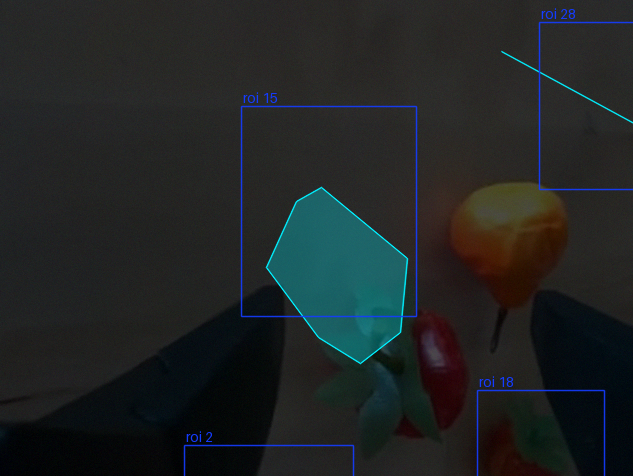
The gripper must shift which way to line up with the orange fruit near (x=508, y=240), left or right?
Right.
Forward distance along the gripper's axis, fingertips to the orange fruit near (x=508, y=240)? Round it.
0.04 metres.
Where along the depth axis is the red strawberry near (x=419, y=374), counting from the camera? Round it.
0.13 metres.
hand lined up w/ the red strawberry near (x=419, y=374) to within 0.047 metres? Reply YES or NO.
YES.
